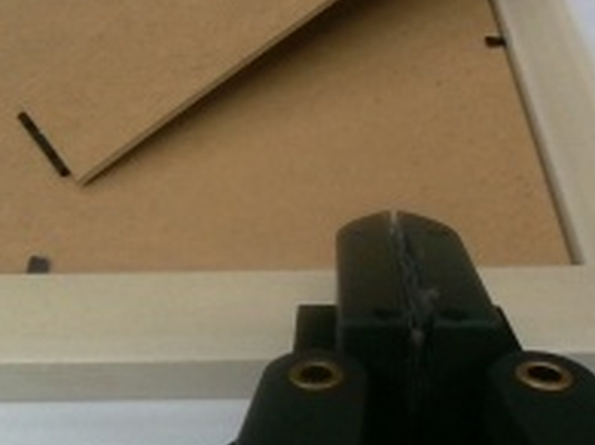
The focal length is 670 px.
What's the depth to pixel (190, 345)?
14.1 centimetres

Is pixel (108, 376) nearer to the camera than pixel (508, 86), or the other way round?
pixel (108, 376)

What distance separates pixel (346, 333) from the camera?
7.8 centimetres

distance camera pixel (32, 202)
17.9 centimetres

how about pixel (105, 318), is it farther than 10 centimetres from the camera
yes

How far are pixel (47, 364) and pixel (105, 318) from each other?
1.5 centimetres

